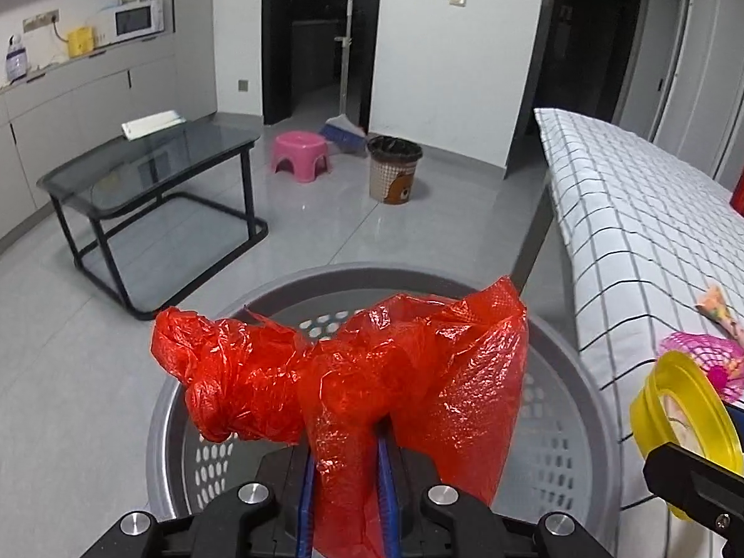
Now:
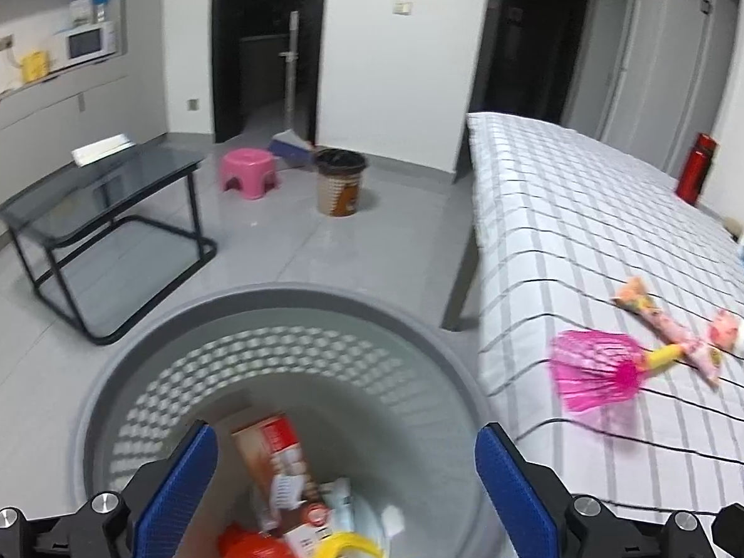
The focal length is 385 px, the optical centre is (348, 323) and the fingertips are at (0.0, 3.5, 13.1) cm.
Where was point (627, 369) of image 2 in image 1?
[718, 375]
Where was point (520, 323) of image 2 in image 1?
[623, 322]
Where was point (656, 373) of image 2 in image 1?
[738, 381]
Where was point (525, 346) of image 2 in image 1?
[630, 345]
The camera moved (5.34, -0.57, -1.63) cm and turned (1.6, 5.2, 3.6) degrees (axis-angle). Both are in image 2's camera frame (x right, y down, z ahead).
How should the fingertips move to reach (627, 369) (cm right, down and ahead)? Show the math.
Match in image 1: (718, 375)
Lens distortion: too large to triangulate
Depth by eye: about 20.9 cm
Right of the camera: about 18.8 cm
Down from the camera: about 3.1 cm
From the fingertips = (right, down, depth) - fingertips = (18.8, 3.1, 20.9) - (0.0, 3.5, 13.1) = (18.8, -0.4, 7.8) cm
Between the fingers? no
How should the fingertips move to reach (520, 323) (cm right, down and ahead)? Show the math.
Match in image 1: (623, 322)
Lens distortion: too large to triangulate
Depth by eye: about 27.0 cm
Right of the camera: about 13.0 cm
Down from the camera: about 0.0 cm
From the fingertips = (right, down, depth) - fingertips = (13.0, 0.0, 27.0) - (0.0, 3.5, 13.1) = (13.0, -3.5, 13.9) cm
Between the fingers? no
